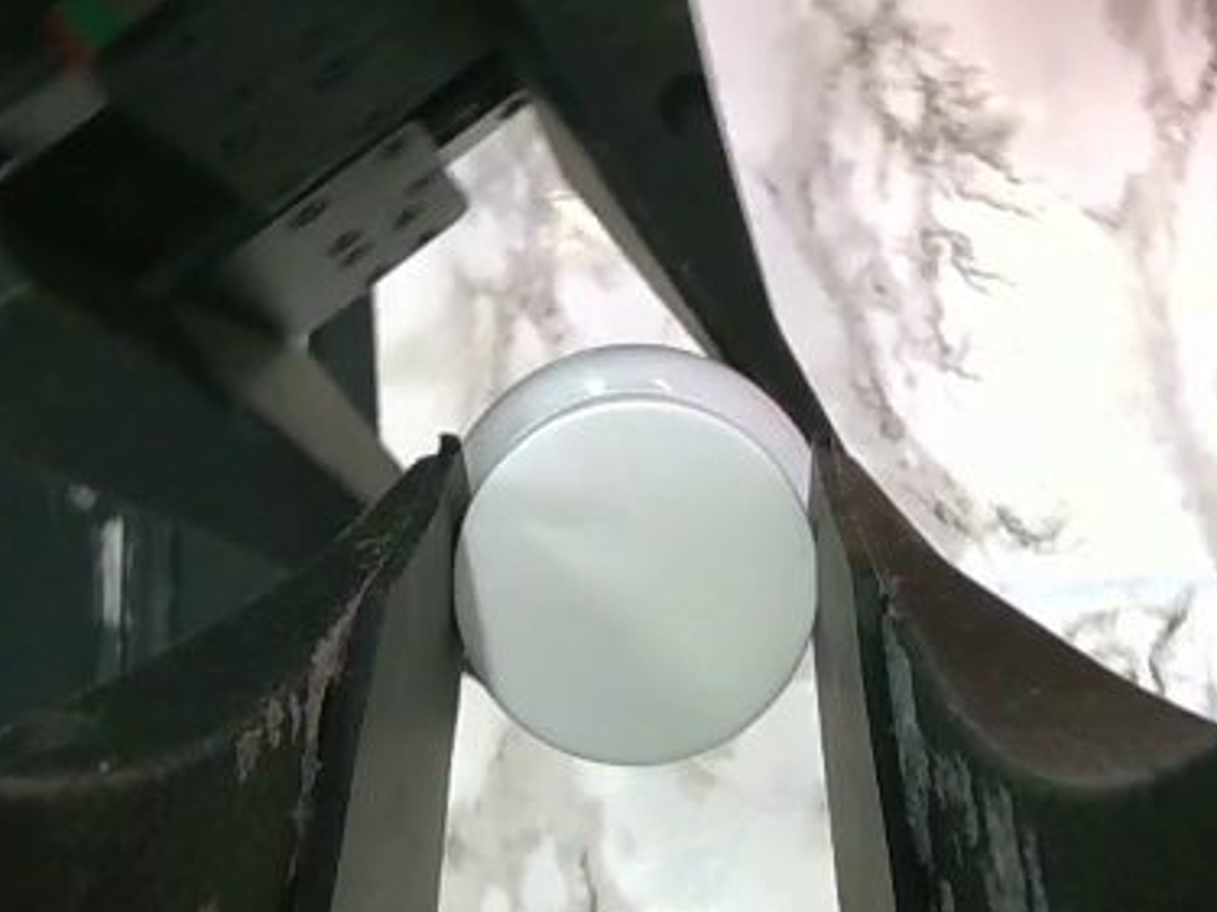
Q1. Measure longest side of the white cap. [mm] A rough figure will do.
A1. approximately 43 mm

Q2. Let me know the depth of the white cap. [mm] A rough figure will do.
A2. approximately 132 mm

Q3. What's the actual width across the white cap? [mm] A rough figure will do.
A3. approximately 30 mm

